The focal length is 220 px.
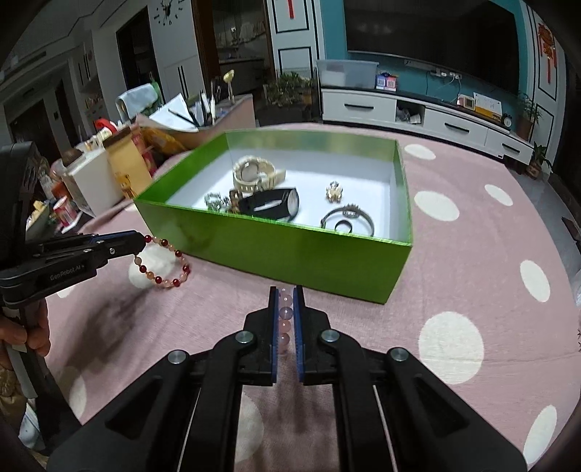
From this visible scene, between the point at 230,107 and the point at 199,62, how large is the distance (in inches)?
92.33

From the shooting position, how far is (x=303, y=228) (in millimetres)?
146

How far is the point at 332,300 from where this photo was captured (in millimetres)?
185

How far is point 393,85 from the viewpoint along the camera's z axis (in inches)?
52.18

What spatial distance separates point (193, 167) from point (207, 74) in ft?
8.44

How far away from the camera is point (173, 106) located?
458mm

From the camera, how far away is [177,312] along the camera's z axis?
0.614ft

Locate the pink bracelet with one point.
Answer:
[284,320]

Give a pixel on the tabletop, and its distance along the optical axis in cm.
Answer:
[472, 291], 16.4 cm

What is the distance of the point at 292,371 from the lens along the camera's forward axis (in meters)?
0.14

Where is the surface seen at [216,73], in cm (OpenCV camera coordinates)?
(-86.2, -198.0, 209.1)

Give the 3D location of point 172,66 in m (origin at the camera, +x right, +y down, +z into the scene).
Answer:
(-1.454, -2.132, 1.931)

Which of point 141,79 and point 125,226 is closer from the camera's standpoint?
point 125,226

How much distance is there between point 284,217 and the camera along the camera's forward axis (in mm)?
250

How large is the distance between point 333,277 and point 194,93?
2.93 meters

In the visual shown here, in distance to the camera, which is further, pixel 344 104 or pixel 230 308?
pixel 344 104

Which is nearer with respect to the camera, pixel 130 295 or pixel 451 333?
pixel 451 333

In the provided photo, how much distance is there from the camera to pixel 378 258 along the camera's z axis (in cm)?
13.9

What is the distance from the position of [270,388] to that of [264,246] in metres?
0.11
